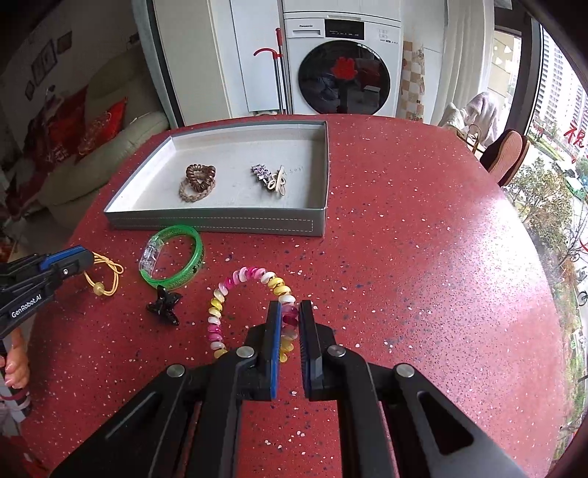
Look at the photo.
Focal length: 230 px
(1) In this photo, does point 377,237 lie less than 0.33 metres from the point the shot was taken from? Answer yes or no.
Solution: yes
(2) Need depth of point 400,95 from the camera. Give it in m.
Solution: 0.955 metres
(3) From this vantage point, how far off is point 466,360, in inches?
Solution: 5.1 inches
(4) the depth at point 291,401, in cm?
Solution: 13.5 centimetres
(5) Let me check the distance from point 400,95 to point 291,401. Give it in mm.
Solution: 1450 millimetres
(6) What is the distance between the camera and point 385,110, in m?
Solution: 1.025 metres
